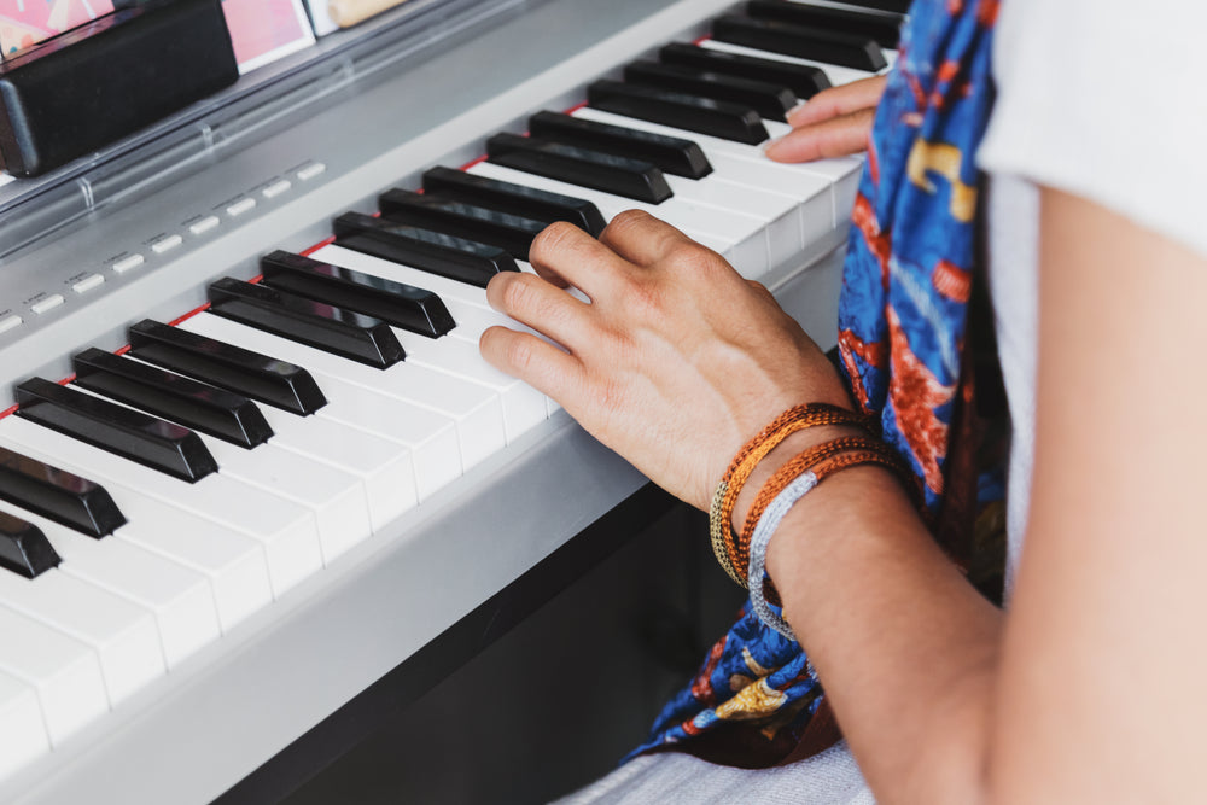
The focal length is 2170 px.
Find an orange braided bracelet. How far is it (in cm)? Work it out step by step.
Location: (754, 456)
Edge pixels: (711, 538), (820, 403)
Size in pixels = √((820 - 711)² + (538 - 403)²) = 174 px
Real size ≈ 6.6 cm
Distance from the camera = focal length · real size / size in pixels = 2170 · 6.6 / 174 = 82.3 cm
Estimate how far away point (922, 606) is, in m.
0.742
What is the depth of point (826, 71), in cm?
111.4
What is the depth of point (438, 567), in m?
0.846
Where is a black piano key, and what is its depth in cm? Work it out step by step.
Location: (116, 429)
Edge pixels: (17, 390), (217, 467)
Size in pixels = √((217 - 17)² + (467 - 390)²) = 214 px
Real size ≈ 8.5 cm
Distance from the camera = focal length · real size / size in pixels = 2170 · 8.5 / 214 = 86.2 cm
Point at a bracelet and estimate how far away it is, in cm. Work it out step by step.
Location: (771, 525)
Edge pixels: (752, 607), (846, 453)
Size in pixels = √((846 - 752)² + (607 - 453)²) = 180 px
Real size ≈ 6.7 cm
Distance from the camera = focal length · real size / size in pixels = 2170 · 6.7 / 180 = 80.8 cm
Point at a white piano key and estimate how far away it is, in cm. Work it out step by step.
Location: (390, 380)
Edge pixels: (185, 320), (503, 431)
Size in pixels = √((503 - 185)² + (431 - 320)²) = 337 px
Real size ≈ 13.5 cm
Distance from the camera = focal length · real size / size in pixels = 2170 · 13.5 / 337 = 86.9 cm
